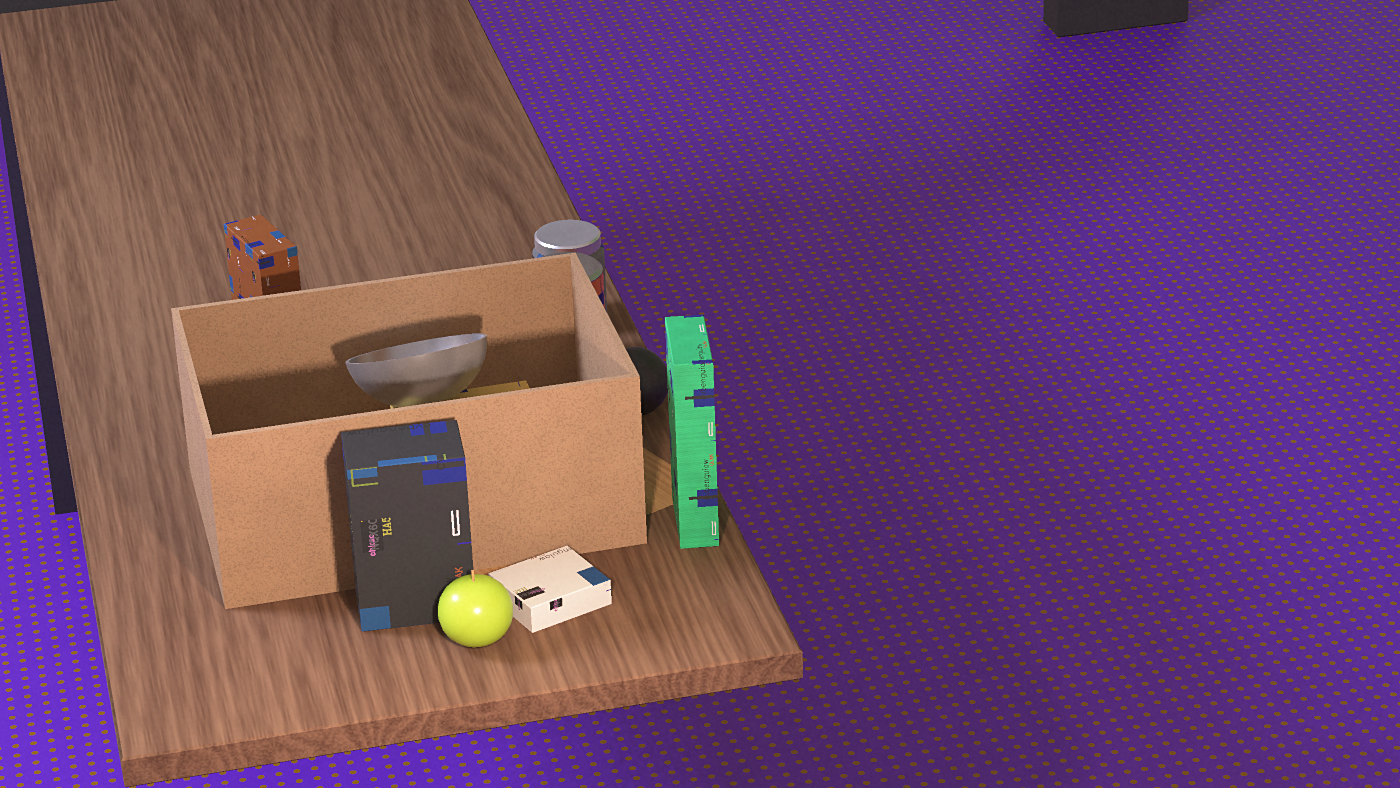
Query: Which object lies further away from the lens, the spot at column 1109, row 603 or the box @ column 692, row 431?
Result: The spot at column 1109, row 603
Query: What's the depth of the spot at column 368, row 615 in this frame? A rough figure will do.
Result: 294 cm
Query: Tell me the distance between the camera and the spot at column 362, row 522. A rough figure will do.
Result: 289 cm
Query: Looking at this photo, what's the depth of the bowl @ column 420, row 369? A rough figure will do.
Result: 305 cm
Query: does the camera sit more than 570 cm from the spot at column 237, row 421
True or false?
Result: False
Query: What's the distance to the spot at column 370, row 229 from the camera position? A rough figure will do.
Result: 366 cm
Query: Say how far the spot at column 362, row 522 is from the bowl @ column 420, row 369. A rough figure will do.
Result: 21 cm
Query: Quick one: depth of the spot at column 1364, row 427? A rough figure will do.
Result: 469 cm
